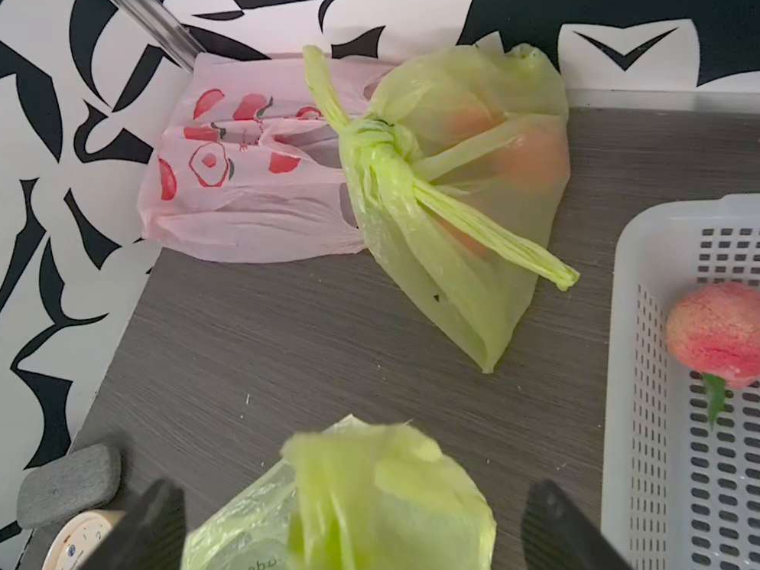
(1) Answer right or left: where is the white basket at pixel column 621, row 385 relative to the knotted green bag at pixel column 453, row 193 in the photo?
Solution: Right.
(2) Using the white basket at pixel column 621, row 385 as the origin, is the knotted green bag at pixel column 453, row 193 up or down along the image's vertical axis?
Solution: Up.
